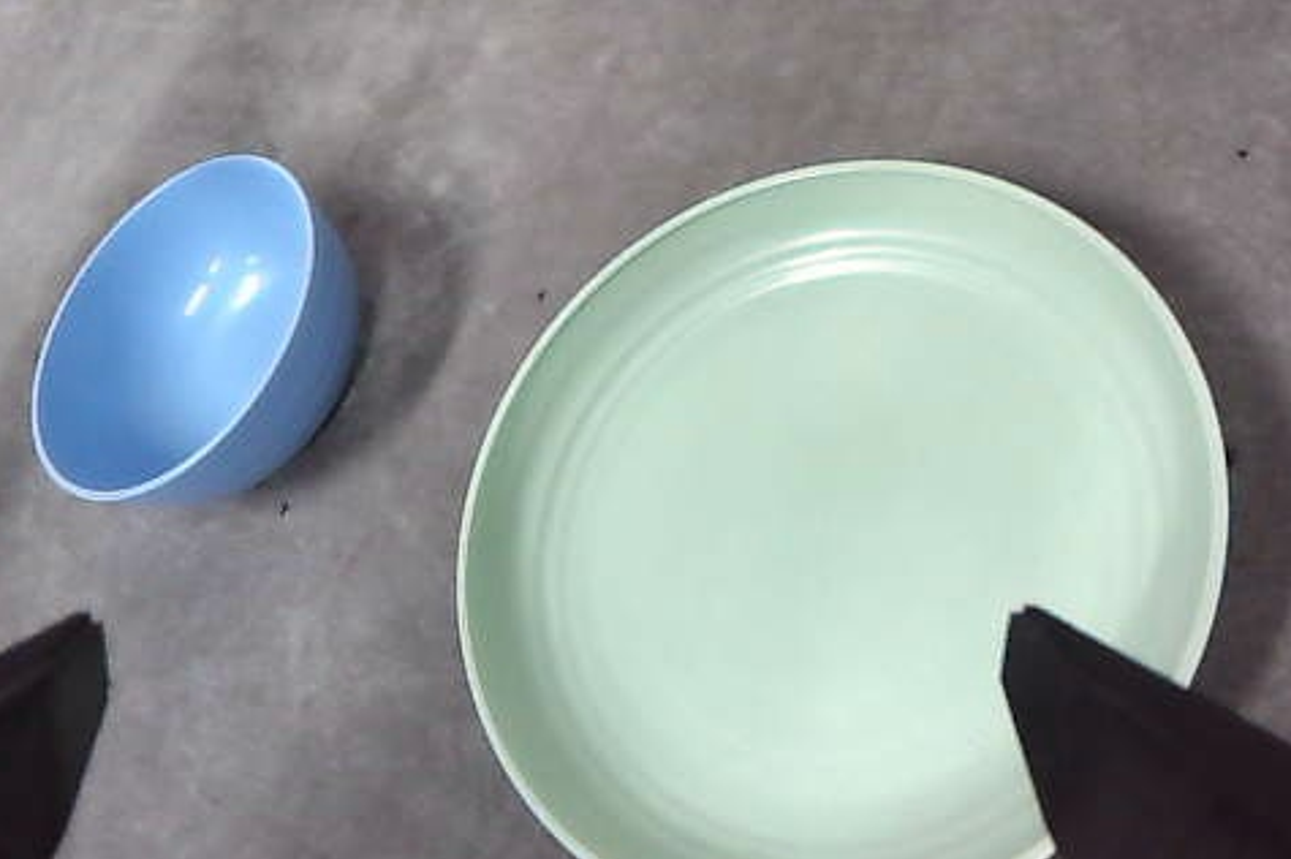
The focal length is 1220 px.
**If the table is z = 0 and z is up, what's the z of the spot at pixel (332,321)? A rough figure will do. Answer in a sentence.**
Its height is 4 cm.

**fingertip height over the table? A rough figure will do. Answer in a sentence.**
The drop is 20 cm.

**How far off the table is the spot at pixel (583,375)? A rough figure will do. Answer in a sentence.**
Its height is 2 cm.

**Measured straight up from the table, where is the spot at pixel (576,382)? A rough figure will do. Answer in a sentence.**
It's 2 cm up.

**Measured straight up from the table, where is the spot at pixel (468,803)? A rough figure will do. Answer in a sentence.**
Its height is 0 cm.

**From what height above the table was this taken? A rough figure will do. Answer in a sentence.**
It's 30 cm up.

